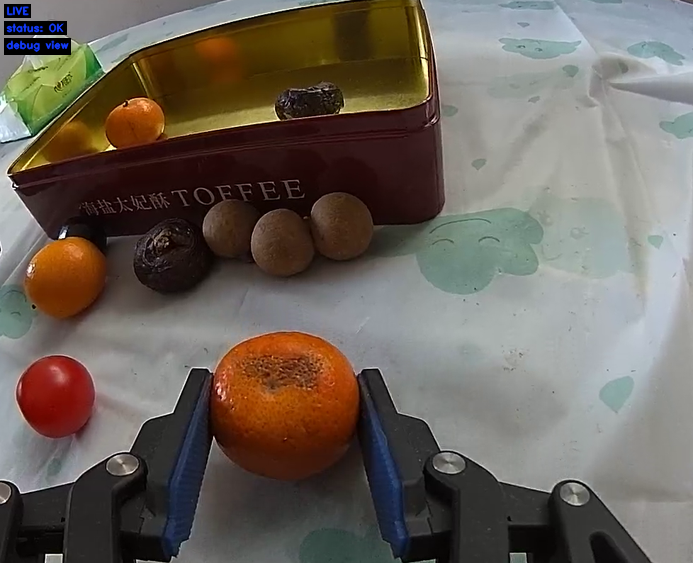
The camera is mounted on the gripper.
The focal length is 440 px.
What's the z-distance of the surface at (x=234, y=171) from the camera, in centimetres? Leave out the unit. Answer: 16.8
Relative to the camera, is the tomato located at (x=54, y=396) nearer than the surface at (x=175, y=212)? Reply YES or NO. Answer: YES.
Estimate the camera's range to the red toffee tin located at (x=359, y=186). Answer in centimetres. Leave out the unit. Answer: 16.7
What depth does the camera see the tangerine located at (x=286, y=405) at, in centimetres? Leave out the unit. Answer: 10.0
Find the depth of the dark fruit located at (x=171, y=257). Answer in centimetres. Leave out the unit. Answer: 16.5
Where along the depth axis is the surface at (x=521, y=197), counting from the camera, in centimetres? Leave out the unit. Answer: 17.6
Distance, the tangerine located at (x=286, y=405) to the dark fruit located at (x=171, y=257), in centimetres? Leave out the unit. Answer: 9.4
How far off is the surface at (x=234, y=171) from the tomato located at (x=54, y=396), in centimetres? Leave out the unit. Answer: 11.1
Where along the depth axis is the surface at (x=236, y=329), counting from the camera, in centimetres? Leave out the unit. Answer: 15.6
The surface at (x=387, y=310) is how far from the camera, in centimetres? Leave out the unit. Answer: 15.1
